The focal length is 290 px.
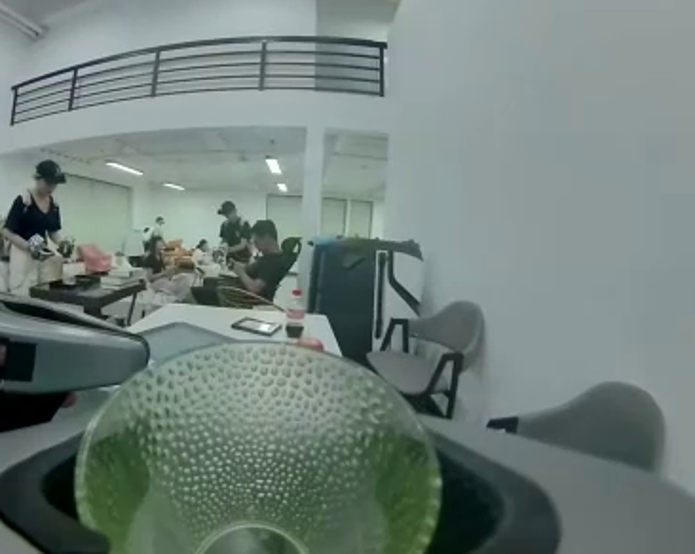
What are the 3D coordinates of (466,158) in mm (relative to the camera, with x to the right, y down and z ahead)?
(728, -689, 1688)

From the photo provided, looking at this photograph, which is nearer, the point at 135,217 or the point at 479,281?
the point at 479,281

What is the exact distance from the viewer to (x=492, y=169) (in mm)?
1436

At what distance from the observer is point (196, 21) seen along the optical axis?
2871 millimetres

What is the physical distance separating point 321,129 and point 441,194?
1.827m

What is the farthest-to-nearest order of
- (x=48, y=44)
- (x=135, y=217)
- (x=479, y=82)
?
1. (x=135, y=217)
2. (x=48, y=44)
3. (x=479, y=82)

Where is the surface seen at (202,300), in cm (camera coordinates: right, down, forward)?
(-109.4, 18.6, 199.4)

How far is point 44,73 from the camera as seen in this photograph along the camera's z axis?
2495 mm

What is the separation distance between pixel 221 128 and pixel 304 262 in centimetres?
195.3

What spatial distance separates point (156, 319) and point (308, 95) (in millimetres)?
3188

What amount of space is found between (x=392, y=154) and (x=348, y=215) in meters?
4.261

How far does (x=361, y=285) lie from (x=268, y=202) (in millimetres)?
5793

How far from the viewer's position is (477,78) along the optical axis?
1.486 m

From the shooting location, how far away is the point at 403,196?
107.55 inches

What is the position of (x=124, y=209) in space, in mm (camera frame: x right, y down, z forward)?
(-5799, -1885, 6005)

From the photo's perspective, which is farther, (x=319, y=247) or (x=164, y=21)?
(x=164, y=21)

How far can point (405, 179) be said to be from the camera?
106.30 inches

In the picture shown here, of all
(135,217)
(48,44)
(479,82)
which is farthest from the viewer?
(135,217)

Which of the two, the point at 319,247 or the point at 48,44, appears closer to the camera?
the point at 319,247

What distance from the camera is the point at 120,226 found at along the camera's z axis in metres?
5.931

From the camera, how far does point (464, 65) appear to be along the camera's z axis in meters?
1.599

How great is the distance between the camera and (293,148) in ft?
13.596

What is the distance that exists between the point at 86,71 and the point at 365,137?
173.98 inches
